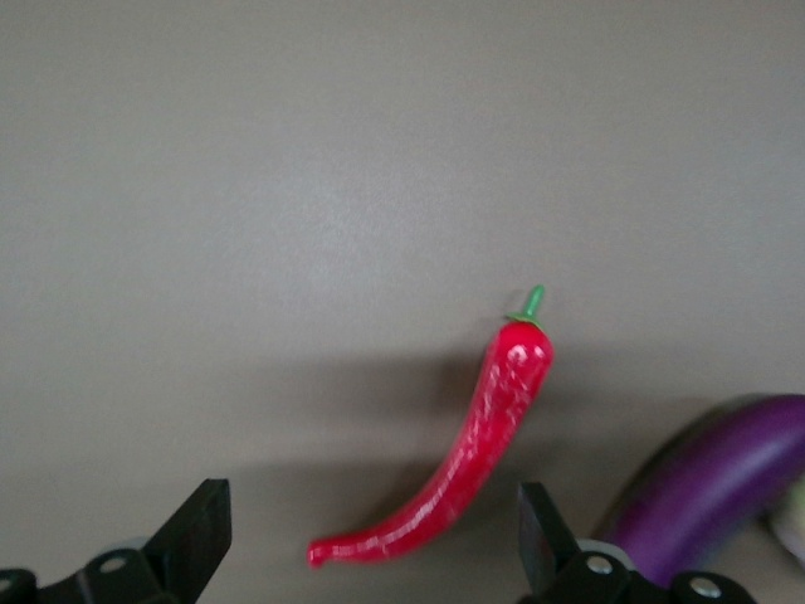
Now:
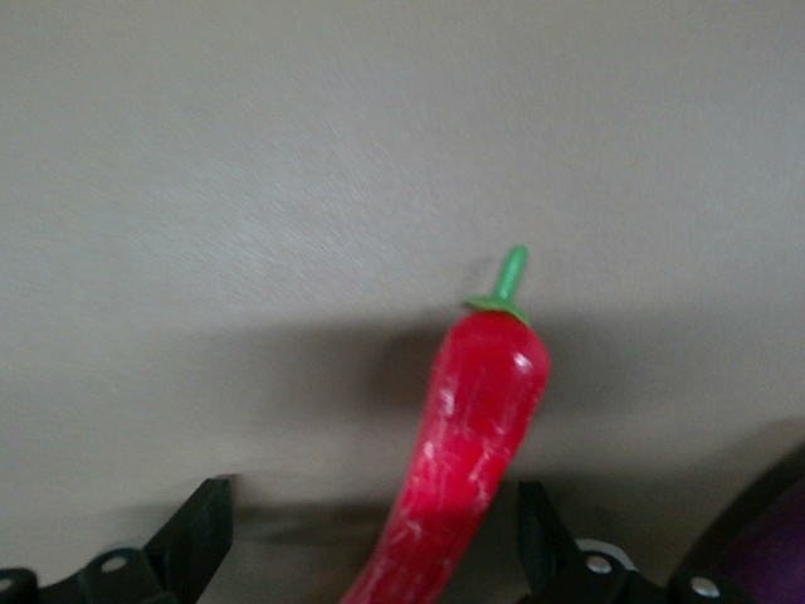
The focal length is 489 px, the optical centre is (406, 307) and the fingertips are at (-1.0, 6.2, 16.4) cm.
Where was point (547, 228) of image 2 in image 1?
[558, 274]
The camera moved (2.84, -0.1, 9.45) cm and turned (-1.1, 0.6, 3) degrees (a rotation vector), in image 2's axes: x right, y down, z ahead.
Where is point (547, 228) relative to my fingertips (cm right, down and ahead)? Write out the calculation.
Same point in image 1: (558, 274)
Lens distortion: small
Corrected for the turn = (558, 274) rotated by (1.1, -0.6, -3) degrees = (550, 257)
Shift in y = 257 - 228 = 29 px
Pixels from centre = 257 - 307 = -50 px
Depth = (focal length * move down - pixels from centre * move ahead) / shift = (489 * (-0.1) - (-50) * 9.45) / 29 = (-48.9 - (-472.5)) / 29 = 423.6 / 29 = 14.6 cm
Right of the camera = (x - centre x) * depth / focal length = (547 - 406) * 14.6 / 489 = 4.2 cm
Down from the camera = (y - centre y) * depth / focal length = (228 - 307) * 14.6 / 489 = -2.4 cm
Offset = (right, down, depth) - fingertips = (4.2, -2.4, 14.6) - (-1.0, 6.2, 16.4) = (5.2, -8.6, -1.8) cm
Would the fingertips close on that exact spot? no
